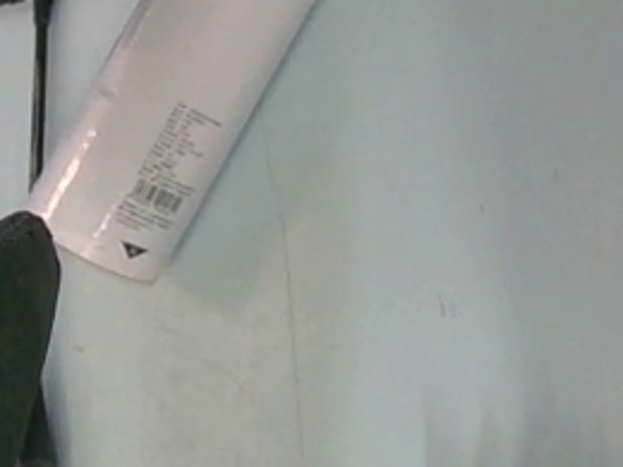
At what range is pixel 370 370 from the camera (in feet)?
1.302

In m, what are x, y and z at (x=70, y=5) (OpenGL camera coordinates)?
(-0.130, 0.124, -0.556)

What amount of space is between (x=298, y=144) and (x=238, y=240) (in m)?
0.048

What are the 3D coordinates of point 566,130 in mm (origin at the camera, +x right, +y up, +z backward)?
(93, 38, -371)

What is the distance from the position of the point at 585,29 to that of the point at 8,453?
29.7 centimetres

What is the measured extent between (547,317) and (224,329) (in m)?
0.143

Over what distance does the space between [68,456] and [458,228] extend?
0.681 ft

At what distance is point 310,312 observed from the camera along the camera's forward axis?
1.372 feet

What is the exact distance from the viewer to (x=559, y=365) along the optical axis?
13.93 inches

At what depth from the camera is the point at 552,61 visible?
38.1 cm

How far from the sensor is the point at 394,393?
38.8cm

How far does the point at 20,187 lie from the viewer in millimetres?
540

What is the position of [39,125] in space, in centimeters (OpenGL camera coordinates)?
(-14.1, 5.7, -54.0)

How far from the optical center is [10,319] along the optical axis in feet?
0.443

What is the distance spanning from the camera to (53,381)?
490 millimetres

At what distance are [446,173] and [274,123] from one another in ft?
0.301

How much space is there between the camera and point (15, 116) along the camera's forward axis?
1.834 feet
